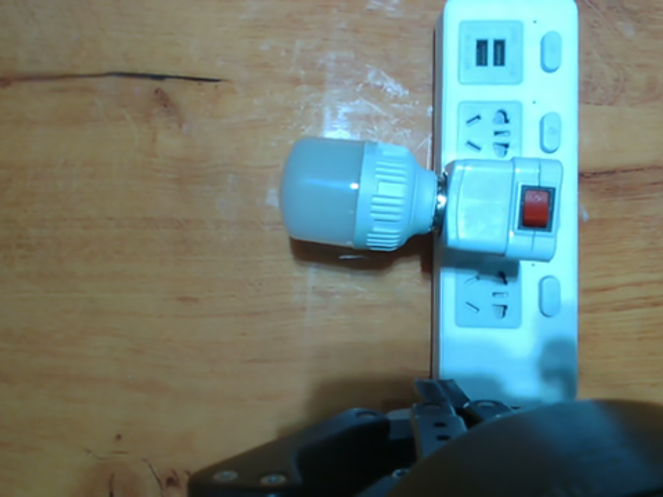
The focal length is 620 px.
### I want to know how far the bulb at [355, 195] is from the camera. Answer in mm. Don't use digits.
Two hundred sixty-six millimetres

### Depth reading at the socket at [502, 62]? Answer in mm. Don't use digits.
Three hundred twenty-four millimetres

### please estimate depth for the point at [479, 87]
Answer in mm. Don't use digits.
Three hundred twenty-four millimetres

### What's the camera's distance to the point at [286, 28]? Answer in mm. Don't use digits.
Three hundred sixty millimetres

### How far is the point at [462, 268] from me, looking through this camera? Answer in mm. Don't use digits.
Three hundred twenty-one millimetres

### Looking at this photo, what's the depth of the point at [46, 185]? Answer in mm. Don't use digits.
Three hundred sixty millimetres

### The point at [73, 395] — depth? Answer in mm. Don't use digits.
Three hundred fifty-six millimetres

### Quick one: depth of the point at [392, 101]? Answer in mm. Don't use digits.
Three hundred fifty-seven millimetres

